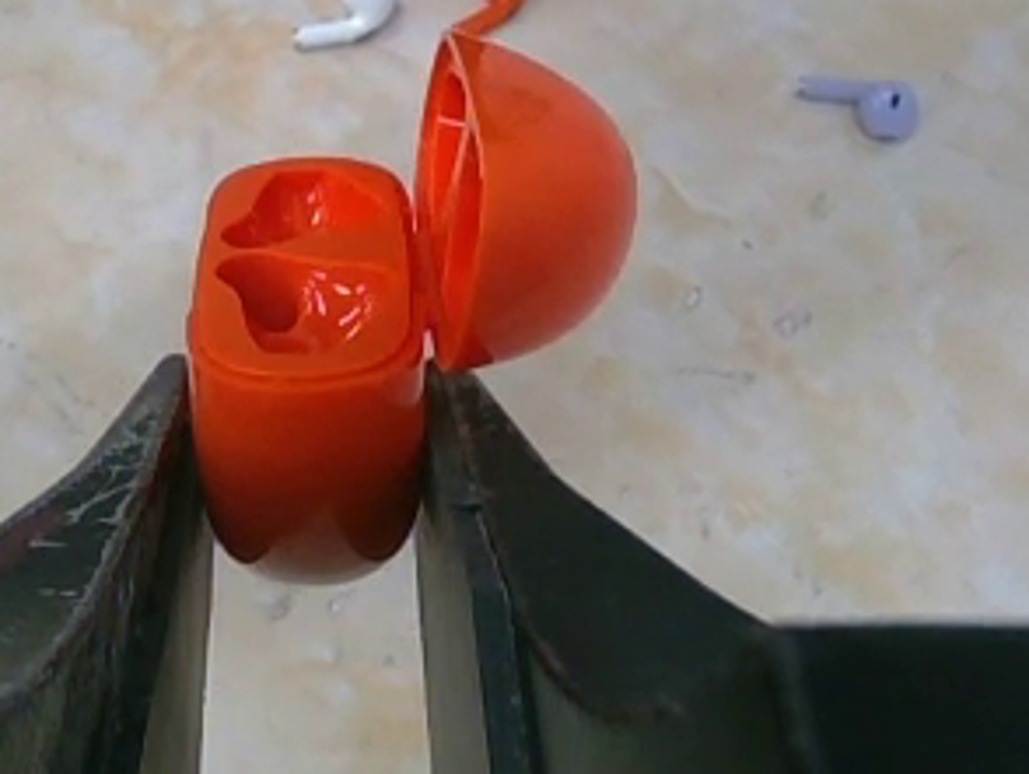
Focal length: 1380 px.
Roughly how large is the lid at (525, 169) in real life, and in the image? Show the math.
Real size ≈ 2.7 cm
Opposite edges: (525, 57), (525, 351)
Size in pixels = 351 - 57 = 294 px
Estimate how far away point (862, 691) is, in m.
0.033
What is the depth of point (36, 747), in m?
0.061
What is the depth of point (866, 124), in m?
0.376
